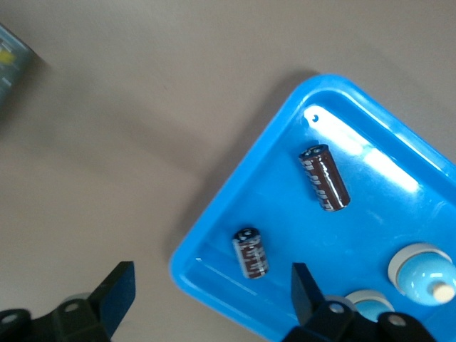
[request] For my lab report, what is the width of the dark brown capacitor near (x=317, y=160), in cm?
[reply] I'd put it at 2.7cm.
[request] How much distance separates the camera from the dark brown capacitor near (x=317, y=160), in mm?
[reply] About 252mm.
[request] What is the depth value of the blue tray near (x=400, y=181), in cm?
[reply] The blue tray near (x=400, y=181) sits about 28.4cm away.
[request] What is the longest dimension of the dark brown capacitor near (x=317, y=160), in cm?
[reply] Somewhere around 6.5cm.
